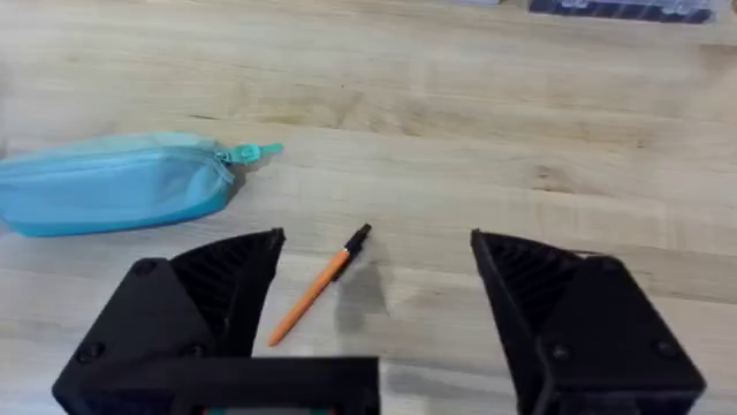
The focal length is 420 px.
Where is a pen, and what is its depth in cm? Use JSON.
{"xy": [351, 247], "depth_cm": 40.7}
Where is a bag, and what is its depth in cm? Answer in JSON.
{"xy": [116, 182], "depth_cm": 36.2}
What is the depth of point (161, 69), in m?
0.474
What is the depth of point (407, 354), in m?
0.390
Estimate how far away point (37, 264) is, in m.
0.427
